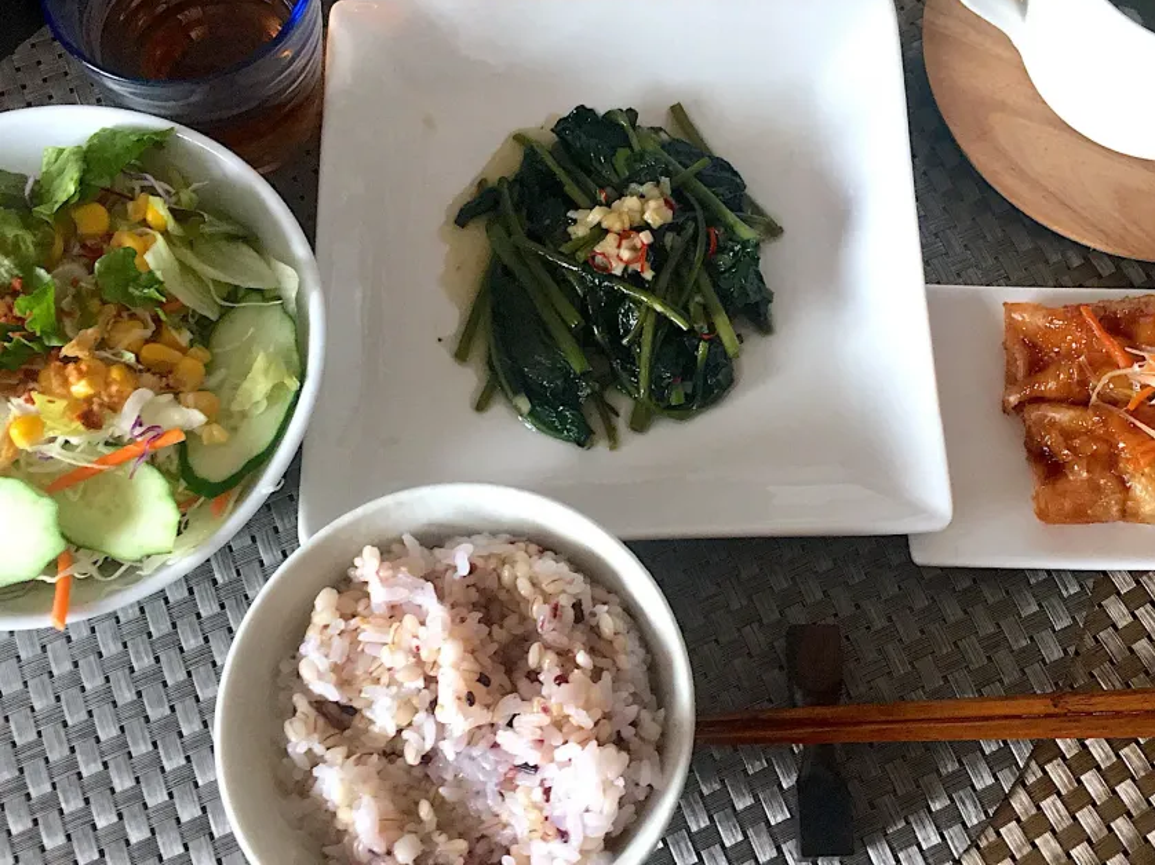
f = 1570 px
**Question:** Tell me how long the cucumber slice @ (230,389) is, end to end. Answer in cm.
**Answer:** 6.4 cm

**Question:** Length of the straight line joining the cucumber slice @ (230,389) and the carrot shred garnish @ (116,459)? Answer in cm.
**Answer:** 4.4 cm

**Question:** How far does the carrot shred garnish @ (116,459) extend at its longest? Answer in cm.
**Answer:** 4.6 cm

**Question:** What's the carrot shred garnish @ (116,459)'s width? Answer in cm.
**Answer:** 0.4 cm

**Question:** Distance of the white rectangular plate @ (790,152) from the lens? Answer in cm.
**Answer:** 58.9 cm

